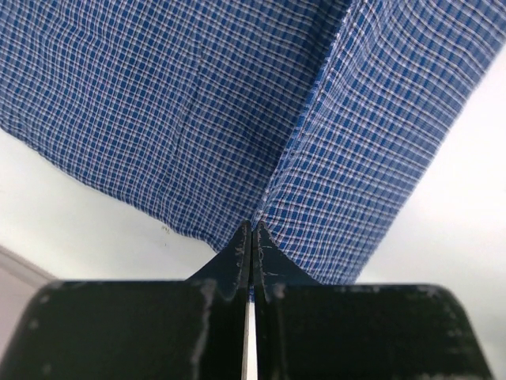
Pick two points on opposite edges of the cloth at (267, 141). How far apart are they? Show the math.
Real size ≈ 31.5 cm
Edges: (24, 141), (440, 141)
Size in the image = 440 - 24 = 416 px
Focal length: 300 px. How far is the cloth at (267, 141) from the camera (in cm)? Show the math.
Distance = focal length · real size / size in the image = 300 · 31.5 / 416 = 22.7 cm
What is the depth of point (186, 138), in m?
0.225
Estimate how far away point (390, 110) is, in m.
0.194
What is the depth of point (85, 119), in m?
0.228
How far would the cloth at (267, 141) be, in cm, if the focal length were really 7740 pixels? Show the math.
Distance = focal length · real size / size in the image = 7740 · 31.5 / 416 = 586.1 cm
